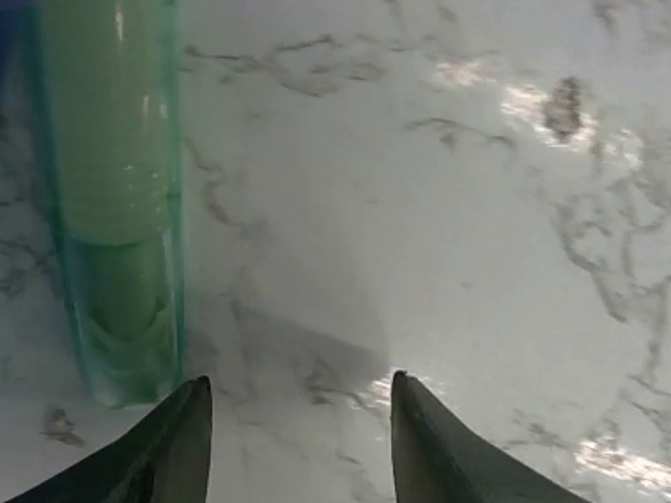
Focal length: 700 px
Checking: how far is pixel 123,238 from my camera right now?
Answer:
~126 mm.
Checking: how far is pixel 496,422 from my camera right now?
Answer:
~167 mm.
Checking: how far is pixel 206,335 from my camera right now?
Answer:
~147 mm.
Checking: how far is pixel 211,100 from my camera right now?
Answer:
~136 mm.
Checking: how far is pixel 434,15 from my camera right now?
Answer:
~140 mm.
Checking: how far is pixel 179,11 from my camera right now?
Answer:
~130 mm.
